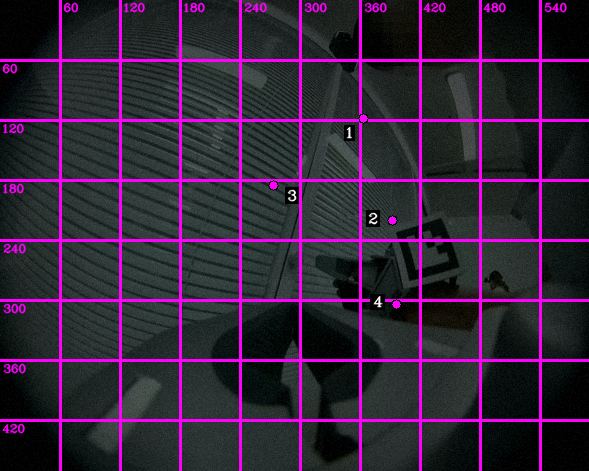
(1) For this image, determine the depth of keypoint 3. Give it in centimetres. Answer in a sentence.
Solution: Measured from the camera, keypoint 3 is 29.2 cm away.
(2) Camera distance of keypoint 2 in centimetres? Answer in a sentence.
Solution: From the viewpoint of this photo, keypoint 2 is 67.7 cm away.
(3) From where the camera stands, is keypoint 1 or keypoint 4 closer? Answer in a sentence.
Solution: In the comparison between keypoint 1 and keypoint 4, the closer to the camera is keypoint 4.
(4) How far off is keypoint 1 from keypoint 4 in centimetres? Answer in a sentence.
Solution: The estimated distance from keypoint 1 to keypoint 4 is 89.6 cm.
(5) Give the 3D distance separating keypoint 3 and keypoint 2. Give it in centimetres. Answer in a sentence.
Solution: The distance from keypoint 3 to keypoint 2 is 70.2 cm.
